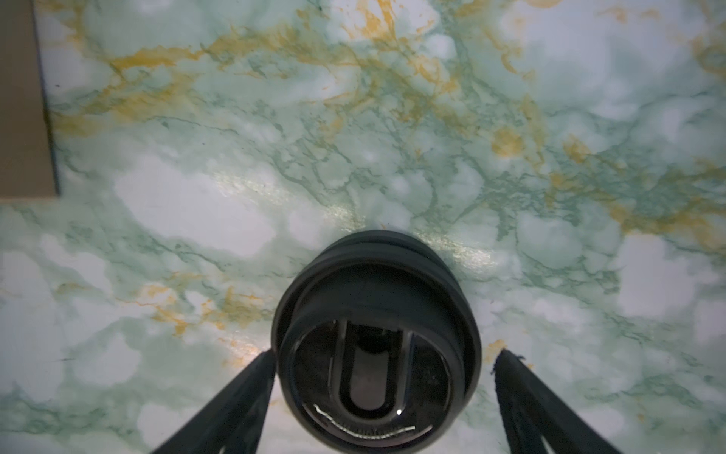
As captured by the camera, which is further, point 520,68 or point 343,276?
point 520,68

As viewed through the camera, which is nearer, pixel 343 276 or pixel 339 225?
pixel 343 276

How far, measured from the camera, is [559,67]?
0.127 m

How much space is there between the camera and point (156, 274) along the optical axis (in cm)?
13.5

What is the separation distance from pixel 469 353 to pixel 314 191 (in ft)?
0.334

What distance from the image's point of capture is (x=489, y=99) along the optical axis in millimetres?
128

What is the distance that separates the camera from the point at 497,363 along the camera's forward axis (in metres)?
0.092

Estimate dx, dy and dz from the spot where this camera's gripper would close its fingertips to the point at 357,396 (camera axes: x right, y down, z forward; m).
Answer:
(-0.009, 0.014, 0.006)

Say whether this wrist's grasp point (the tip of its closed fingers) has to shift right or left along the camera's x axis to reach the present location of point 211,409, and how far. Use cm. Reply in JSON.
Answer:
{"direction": "left", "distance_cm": 4.8}

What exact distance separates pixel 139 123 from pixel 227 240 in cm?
6.9

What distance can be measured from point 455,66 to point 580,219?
0.322ft

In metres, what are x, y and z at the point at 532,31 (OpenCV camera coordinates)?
(0.076, -0.088, 0.125)

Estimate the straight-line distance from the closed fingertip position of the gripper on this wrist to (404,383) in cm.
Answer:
1.3

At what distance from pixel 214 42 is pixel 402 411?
17.9 cm

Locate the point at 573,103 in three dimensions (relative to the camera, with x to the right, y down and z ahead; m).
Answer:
(0.099, -0.056, 0.128)

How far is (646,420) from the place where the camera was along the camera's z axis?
14.3cm

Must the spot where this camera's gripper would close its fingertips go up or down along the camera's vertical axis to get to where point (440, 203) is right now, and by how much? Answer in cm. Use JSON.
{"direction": "up", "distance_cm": 6.0}

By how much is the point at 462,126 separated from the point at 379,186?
0.166 ft

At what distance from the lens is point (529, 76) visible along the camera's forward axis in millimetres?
127

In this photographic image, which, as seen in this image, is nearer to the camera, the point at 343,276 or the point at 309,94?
the point at 343,276

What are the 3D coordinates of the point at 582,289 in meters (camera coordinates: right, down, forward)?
(0.110, 0.034, 0.137)

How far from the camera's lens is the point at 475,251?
13.4cm

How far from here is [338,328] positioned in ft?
0.317

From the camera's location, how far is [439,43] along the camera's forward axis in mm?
125

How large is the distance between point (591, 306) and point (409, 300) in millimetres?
113
